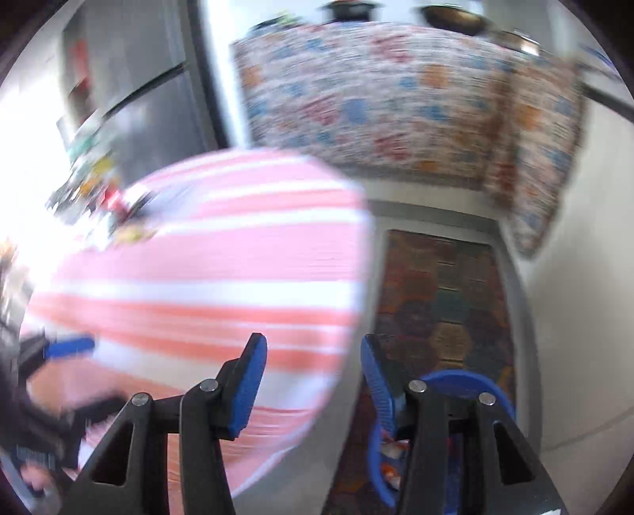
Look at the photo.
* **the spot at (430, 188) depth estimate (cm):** 80.7
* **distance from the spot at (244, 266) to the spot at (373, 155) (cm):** 74.2
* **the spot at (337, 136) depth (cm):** 75.5
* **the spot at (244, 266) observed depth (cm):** 22.8
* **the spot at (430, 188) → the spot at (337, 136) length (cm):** 39.8
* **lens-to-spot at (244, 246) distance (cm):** 24.9
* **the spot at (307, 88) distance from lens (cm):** 64.3
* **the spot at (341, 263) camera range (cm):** 22.1
